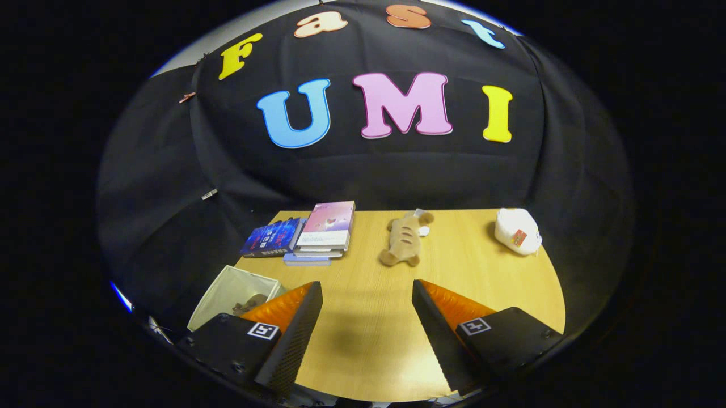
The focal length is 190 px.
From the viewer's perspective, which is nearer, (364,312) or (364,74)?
(364,312)

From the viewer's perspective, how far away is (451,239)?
22.78 inches

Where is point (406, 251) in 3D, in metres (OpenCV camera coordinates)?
(0.108, 0.133, 0.512)

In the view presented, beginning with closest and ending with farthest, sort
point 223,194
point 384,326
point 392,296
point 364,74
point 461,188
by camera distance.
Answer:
point 384,326, point 392,296, point 364,74, point 461,188, point 223,194

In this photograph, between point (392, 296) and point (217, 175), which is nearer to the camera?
point (392, 296)

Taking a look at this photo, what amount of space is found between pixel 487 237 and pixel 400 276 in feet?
1.139

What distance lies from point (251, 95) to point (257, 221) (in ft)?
2.834

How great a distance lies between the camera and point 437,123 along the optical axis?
1.959 ft

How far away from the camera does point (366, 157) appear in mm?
726

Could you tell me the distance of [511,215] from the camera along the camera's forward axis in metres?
0.476

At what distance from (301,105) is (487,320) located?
0.835m

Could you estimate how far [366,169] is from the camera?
76.1 centimetres

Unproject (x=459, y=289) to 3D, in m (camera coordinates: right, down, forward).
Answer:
(0.241, 0.239, 0.409)

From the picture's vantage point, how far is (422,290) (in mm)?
125

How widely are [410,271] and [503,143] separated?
2.323 ft

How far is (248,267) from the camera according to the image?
0.581 m

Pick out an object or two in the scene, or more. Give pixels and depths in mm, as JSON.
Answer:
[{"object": "brown plush toy", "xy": [404, 238], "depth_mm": 546}, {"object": "white plush toy", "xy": [516, 229], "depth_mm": 421}, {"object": "blue book", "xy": [272, 238], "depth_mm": 632}, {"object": "wooden table", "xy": [363, 339], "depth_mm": 335}, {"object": "white open-topped fabric box", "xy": [224, 289], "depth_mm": 332}]

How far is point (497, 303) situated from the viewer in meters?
0.333
